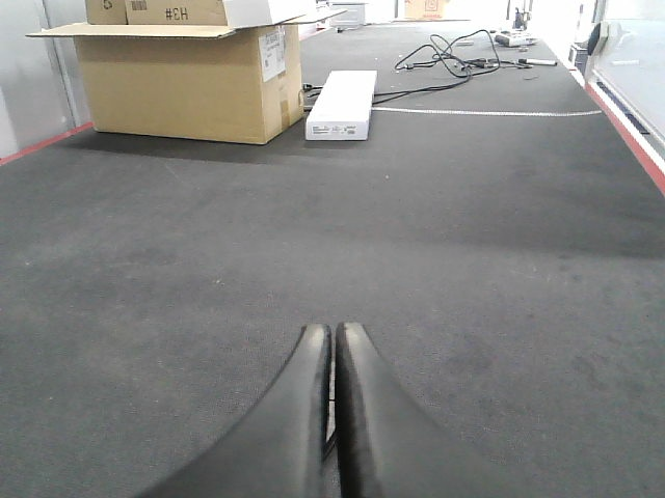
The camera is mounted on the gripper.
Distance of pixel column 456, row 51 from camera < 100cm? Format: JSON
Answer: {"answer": false}
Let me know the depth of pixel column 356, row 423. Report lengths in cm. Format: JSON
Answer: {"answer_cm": 7.8}
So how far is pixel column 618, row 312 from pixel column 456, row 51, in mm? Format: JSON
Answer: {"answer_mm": 1812}
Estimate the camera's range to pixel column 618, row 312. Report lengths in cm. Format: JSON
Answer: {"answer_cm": 56.8}
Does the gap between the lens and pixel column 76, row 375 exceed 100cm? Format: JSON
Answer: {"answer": false}
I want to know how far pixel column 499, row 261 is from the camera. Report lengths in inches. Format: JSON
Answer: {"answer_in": 26.4}
